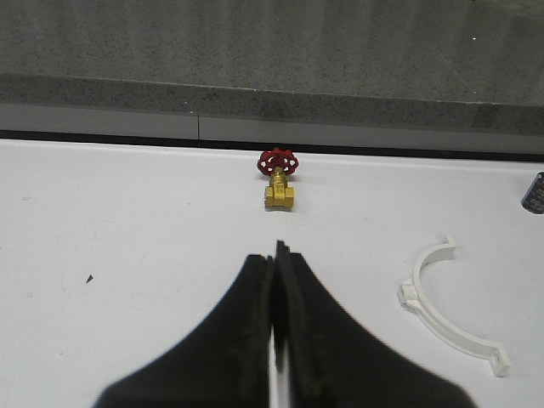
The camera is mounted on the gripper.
what depth is point x=79, y=96 at
Answer in cm.
That's 53.1 cm.
what depth is point x=358, y=234 at
Answer in cm.
That's 48.1 cm.
what depth is point x=459, y=150 at
Answer in cm.
That's 61.5 cm.
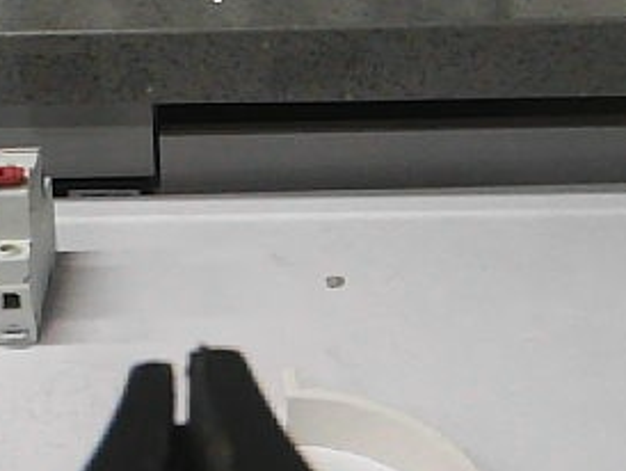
what depth is point x=147, y=396 at
Answer in cm.
That's 10.4 cm.
what depth is point x=115, y=222 at
Answer in cm.
That's 56.9 cm.
what depth is point x=21, y=211 at
Answer in cm.
That's 45.9 cm.
